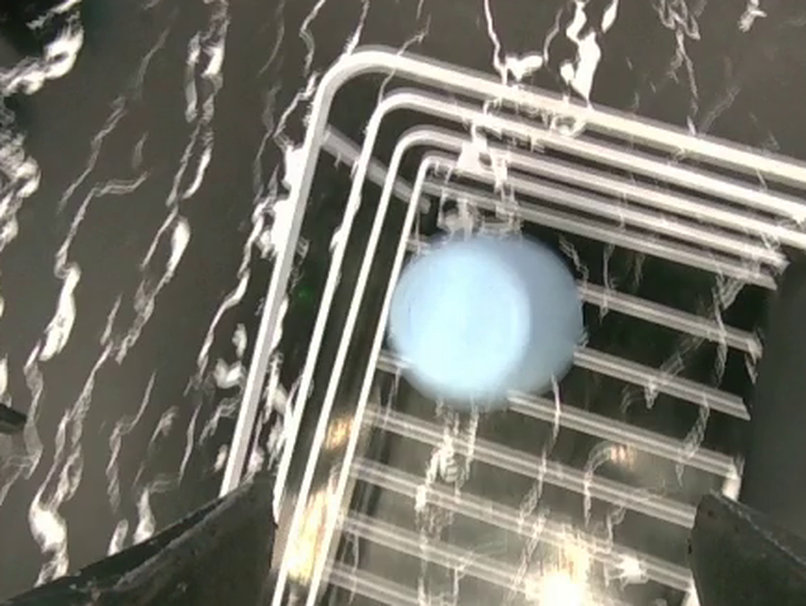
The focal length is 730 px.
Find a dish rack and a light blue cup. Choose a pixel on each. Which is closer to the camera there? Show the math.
Dish rack: at (483, 567), depth ≈ 40.0 cm
Light blue cup: at (487, 326), depth ≈ 25.4 cm
Comparison: 25.4 < 40.0
Closer to the camera: light blue cup
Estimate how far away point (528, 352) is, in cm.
26.0
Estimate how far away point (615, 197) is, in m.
0.371
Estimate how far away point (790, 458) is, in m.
0.237
